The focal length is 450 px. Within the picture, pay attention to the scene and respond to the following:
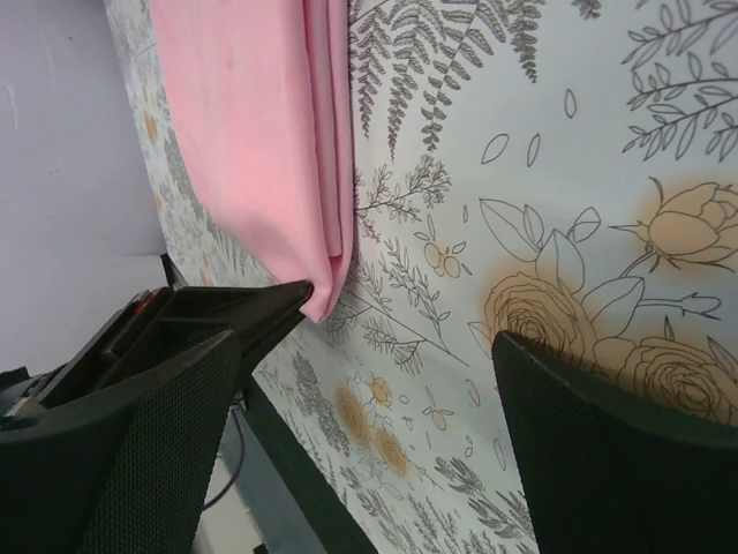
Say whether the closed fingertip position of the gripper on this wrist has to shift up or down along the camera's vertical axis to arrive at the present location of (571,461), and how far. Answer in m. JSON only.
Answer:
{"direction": "down", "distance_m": 0.018}

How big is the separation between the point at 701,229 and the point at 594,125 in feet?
0.107

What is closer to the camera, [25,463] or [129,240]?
[25,463]

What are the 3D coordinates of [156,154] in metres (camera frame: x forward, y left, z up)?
(0.607, 0.288, 0.172)

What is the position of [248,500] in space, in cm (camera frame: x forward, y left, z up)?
(85.9, 23.1, -41.6)

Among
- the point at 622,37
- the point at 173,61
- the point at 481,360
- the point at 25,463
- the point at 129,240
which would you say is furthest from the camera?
the point at 129,240

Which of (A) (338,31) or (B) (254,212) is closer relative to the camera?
(A) (338,31)

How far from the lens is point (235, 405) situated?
0.630 m

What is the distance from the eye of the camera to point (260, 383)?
47.5 cm

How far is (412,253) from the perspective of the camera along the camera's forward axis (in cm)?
18.0

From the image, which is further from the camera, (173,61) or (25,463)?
(173,61)

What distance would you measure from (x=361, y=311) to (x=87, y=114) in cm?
67.0

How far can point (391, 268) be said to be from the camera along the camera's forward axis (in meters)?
0.195

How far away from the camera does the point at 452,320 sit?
170 mm

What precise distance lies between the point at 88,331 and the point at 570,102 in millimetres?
871

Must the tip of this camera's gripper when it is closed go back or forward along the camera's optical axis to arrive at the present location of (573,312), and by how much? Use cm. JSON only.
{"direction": "back", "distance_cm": 2.5}

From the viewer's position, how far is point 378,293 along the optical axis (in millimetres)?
211

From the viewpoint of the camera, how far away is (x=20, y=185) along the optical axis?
65.8cm

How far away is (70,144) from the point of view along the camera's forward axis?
2.224 feet

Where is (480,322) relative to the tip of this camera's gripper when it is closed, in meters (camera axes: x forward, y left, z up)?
(0.008, -0.040, 0.005)

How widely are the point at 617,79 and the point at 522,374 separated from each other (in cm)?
7.4

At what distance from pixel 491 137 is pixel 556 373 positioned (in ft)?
0.223

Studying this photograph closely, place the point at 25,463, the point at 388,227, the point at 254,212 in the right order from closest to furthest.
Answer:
1. the point at 25,463
2. the point at 388,227
3. the point at 254,212

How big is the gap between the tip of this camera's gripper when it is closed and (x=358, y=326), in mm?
90

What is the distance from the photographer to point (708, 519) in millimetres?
58

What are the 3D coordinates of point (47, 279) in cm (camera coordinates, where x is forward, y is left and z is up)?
(71.9, 51.6, 0.3)

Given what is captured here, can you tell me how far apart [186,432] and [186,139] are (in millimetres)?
298
